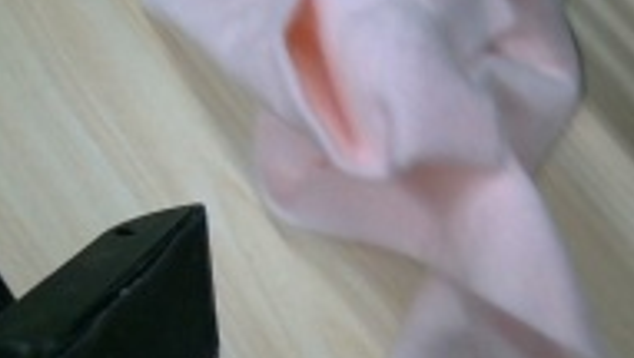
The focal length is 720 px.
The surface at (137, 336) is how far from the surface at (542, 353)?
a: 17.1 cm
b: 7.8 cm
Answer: b
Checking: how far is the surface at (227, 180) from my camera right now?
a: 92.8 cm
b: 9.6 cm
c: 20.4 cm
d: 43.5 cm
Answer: c
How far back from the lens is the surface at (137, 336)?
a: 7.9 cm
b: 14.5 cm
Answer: a
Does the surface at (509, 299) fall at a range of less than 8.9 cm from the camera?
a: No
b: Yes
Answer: a
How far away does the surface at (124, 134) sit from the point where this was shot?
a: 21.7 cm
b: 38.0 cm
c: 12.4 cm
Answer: a
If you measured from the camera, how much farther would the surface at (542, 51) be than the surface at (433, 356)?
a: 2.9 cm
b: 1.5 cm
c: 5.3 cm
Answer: a
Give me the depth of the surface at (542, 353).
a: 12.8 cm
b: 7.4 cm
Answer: a
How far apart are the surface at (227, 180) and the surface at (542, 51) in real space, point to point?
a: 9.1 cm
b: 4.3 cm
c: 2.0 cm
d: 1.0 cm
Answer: a
